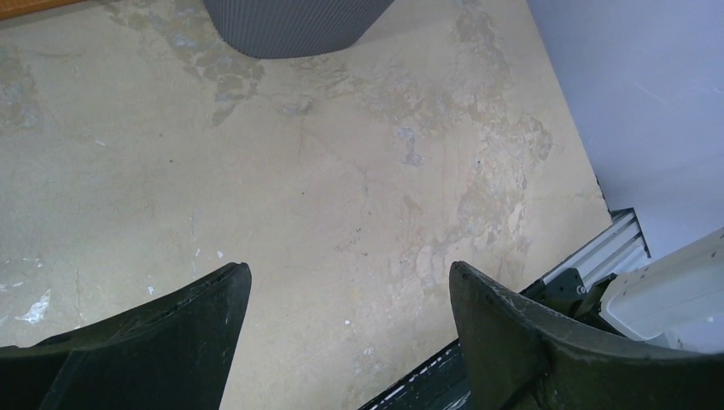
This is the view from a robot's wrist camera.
Aligning the TCP with the bin near <294, 26> requires a shift to the left.
Measured from the camera, the bin near <294, 26> is 37.3 centimetres away.
